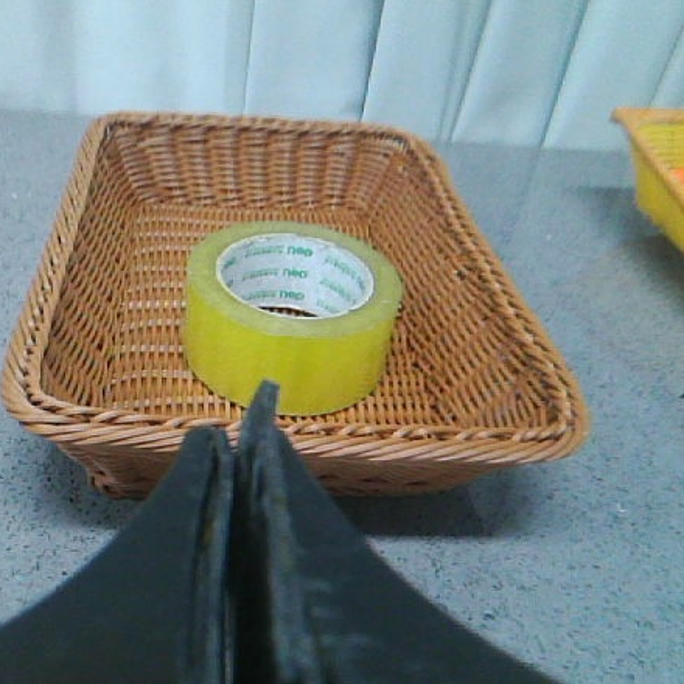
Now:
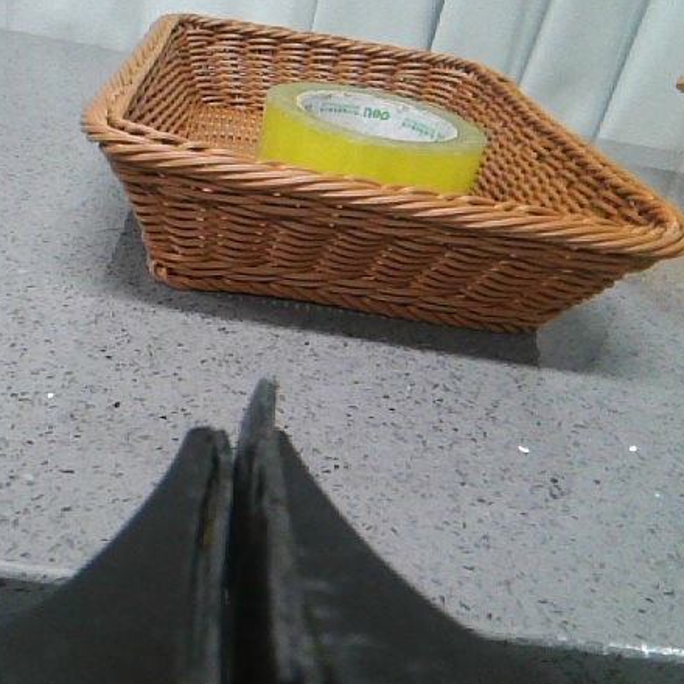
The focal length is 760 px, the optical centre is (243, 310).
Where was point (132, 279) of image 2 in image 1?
[72, 492]
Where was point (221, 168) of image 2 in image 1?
[134, 440]
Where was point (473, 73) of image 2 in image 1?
[403, 145]
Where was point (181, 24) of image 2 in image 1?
[109, 128]
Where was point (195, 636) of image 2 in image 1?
on the gripper
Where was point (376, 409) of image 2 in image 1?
hidden
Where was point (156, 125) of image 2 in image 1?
[86, 295]
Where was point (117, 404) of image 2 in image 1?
out of view
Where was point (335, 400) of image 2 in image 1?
hidden
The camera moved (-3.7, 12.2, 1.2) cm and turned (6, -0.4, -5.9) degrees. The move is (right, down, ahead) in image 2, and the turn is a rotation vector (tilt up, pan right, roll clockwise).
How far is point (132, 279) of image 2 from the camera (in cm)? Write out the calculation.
Match in image 1: (72, 492)
Lens distortion: small
Without the rotation = (72, 492) rotated by (-6, 0.4, 5.9) degrees = (50, 559)
Parallax in y = 559 - 279 = 280 px
Pixels from centre = 559 - 310 = 249 px
Depth = (focal length * move down - pixels from centre * move ahead) / parallax = (760 * 12.2 - 249 * 1.2) / 280 = (9272 - 298.8) / 280 = 8973.2 / 280 = 32.0 cm
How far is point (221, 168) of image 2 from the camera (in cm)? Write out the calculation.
Match in image 1: (134, 440)
Lens distortion: small
Without the rotation = (134, 440) rotated by (-6, 0.4, 5.9) degrees = (120, 511)
Parallax in y = 511 - 168 = 343 px
Pixels from centre = 511 - 310 = 201 px
Depth = (focal length * move down - pixels from centre * move ahead) / parallax = (760 * 12.2 - 201 * 1.2) / 343 = (9272 - 241.2) / 343 = 9030.8 / 343 = 26.3 cm
